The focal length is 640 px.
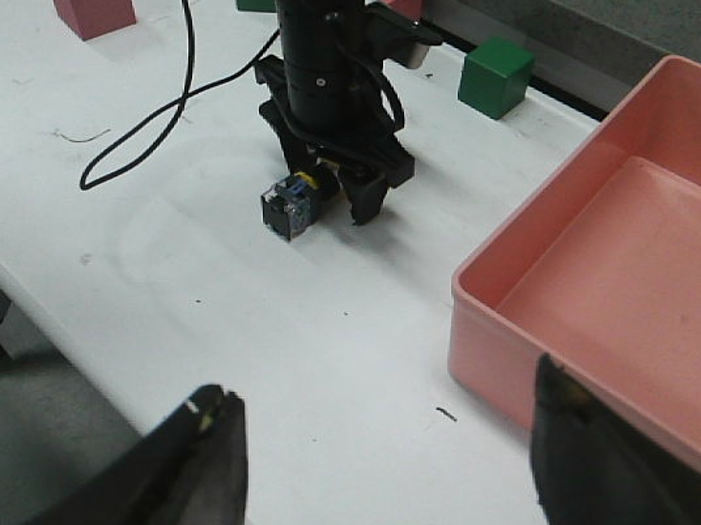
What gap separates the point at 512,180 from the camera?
0.560 m

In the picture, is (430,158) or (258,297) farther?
(430,158)

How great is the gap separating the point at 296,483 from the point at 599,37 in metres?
0.448

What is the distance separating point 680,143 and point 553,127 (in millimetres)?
112

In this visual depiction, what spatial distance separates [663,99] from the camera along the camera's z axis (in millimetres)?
526

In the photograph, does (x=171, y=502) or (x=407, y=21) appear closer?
(x=171, y=502)

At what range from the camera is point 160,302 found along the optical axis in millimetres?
470

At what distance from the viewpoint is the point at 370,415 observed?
1.377 ft

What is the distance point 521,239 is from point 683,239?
0.176 m

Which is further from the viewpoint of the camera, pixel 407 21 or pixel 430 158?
pixel 430 158

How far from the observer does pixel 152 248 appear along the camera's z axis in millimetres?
500

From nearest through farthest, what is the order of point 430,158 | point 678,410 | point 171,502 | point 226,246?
point 171,502
point 678,410
point 226,246
point 430,158

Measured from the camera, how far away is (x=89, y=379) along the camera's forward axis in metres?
0.442

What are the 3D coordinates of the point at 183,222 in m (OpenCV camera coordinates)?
(-0.133, -0.032, 0.519)

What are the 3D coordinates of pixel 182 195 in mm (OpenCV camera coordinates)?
(-139, -56, 537)

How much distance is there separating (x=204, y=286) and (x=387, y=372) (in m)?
0.150

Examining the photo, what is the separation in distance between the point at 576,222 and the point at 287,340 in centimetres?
25.6

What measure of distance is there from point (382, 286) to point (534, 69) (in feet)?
0.994

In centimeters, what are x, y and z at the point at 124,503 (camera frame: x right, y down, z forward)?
(-2.6, 2.8, 7.7)

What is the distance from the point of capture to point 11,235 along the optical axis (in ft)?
1.651

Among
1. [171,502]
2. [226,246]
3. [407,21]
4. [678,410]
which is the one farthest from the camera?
[226,246]

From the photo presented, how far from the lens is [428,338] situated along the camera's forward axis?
1.501 feet

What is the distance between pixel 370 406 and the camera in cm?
42.4
